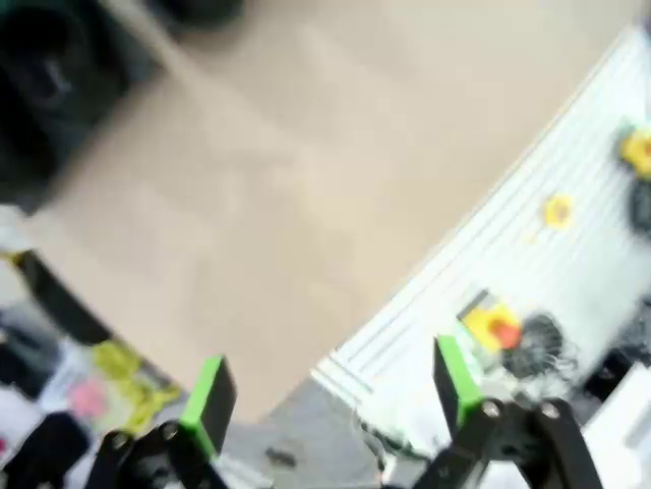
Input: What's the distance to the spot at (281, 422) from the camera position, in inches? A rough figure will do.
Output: The depth of the spot at (281, 422) is 57 inches.
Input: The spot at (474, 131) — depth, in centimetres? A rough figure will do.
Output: The depth of the spot at (474, 131) is 40 centimetres.
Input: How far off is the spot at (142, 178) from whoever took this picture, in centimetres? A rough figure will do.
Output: From the lens, the spot at (142, 178) is about 37 centimetres away.
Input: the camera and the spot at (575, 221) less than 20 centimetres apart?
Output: Nope
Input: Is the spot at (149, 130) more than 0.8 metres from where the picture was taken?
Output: Nope
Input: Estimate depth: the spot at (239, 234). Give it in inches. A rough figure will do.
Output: The camera is separated from the spot at (239, 234) by 16 inches.
